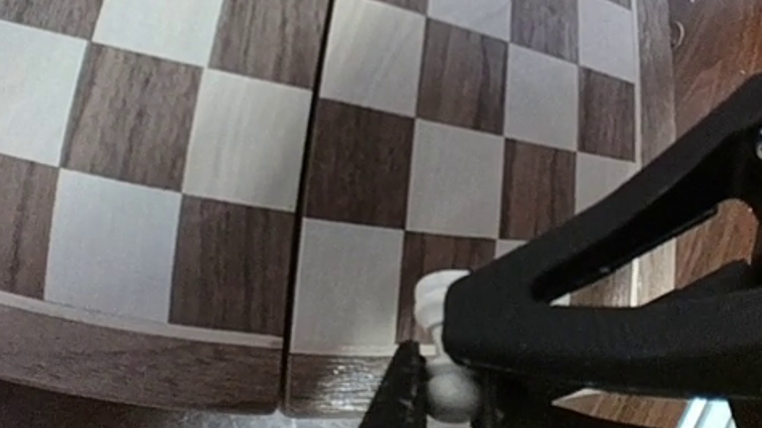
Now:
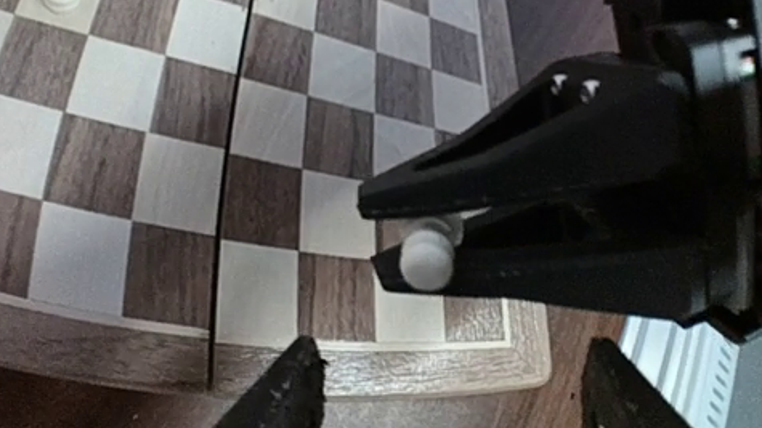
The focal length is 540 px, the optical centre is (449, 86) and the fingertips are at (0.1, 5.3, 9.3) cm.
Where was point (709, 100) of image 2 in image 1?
out of view
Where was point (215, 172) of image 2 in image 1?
[298, 123]
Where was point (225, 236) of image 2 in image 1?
[308, 213]
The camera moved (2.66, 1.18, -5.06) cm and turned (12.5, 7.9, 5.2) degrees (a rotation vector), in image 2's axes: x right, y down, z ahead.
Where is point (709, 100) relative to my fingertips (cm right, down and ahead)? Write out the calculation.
Match in image 1: out of view, so can't triangulate
Depth by eye ≈ 11.0 cm
Right of the camera ≈ 5.7 cm
Down from the camera ≈ 0.3 cm
Offset = (right, down, depth) − fingertips = (5.7, 0.3, 11.0) − (0.1, 5.3, 9.3) = (5.6, -5.0, 1.7) cm
Would closing now pinch that exact spot? no
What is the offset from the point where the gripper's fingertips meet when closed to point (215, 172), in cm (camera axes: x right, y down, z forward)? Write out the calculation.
Match in image 1: (298, 123)
Lens distortion: large, but it mostly cancels out here
Corrected for the turn = (298, 123) rotated by (-12.5, -7.9, -5.2) degrees = (215, 269)
Shift in y = 269 − 172 = 97 px
Pixels from centre = 269 − 86 = 183 px
Depth = (focal length × move down − pixels from centre × move ahead) / shift = (540 × 1.18 − 183 × (-5.06)) / 97 = (637.2 − (-925.98)) / 97 = 1563.18 / 97 = 16.1 cm
Right of the camera ≈ -7.5 cm
Down from the camera ≈ 2.8 cm
Offset = (right, down, depth) − fingertips = (-7.5, 2.8, 16.1) − (0.1, 5.3, 9.3) = (-7.6, -2.5, 6.8) cm
Would closing now pinch that exact spot? no
